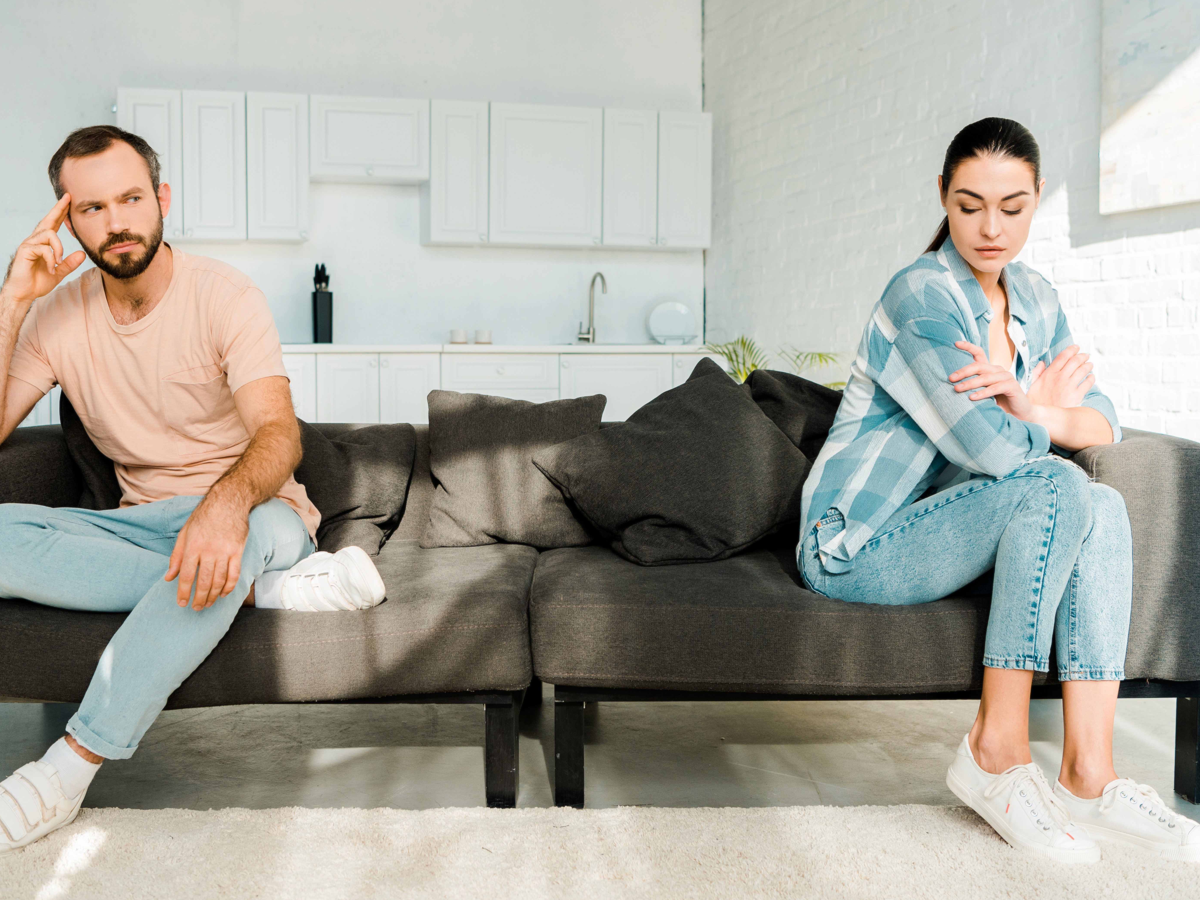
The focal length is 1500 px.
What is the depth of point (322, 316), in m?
7.356
